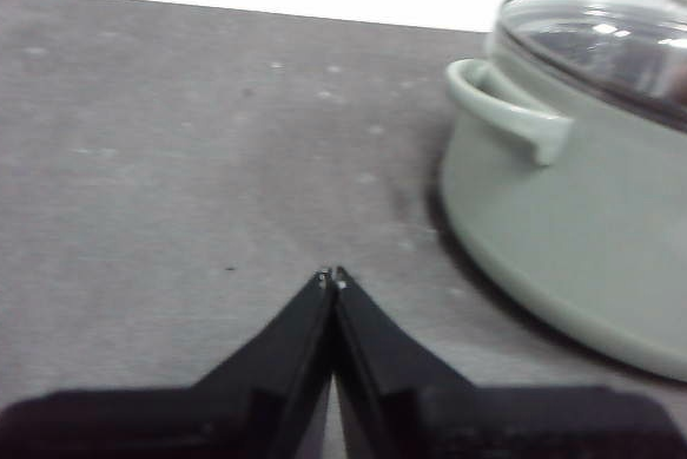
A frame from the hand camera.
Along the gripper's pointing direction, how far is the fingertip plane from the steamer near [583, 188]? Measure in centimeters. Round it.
Something like 11 centimeters.
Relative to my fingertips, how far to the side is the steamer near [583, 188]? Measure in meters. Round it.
It's 0.11 meters to the right.
